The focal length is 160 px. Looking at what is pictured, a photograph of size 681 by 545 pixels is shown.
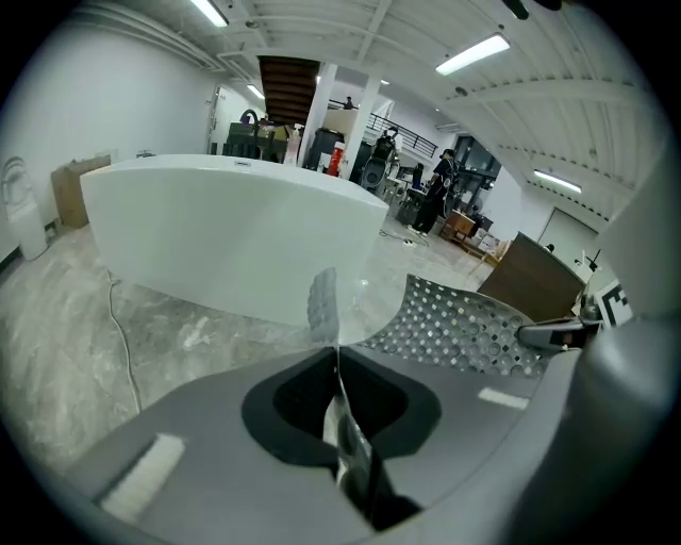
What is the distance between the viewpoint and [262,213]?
1.270 ft

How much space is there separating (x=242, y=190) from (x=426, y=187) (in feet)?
11.78

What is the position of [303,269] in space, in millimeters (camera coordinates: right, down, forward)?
(-106, 0, 507)

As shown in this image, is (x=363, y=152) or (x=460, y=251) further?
(x=460, y=251)

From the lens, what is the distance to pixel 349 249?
0.48m

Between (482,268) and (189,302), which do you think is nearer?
(189,302)

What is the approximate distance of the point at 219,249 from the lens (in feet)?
1.43

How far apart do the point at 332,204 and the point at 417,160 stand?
10.04 metres

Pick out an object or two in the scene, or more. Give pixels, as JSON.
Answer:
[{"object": "mat", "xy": [468, 325]}]

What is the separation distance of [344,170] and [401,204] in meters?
1.78

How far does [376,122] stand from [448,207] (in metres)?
7.86

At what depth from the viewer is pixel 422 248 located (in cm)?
227.7

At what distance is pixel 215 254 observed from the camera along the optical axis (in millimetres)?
446

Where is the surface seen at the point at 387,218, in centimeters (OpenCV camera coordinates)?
(111.4, -111.9, 332.4)

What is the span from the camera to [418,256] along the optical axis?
1.92m

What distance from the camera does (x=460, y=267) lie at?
2200mm

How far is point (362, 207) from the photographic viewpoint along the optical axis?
40.2 cm

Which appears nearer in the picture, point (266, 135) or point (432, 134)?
point (266, 135)
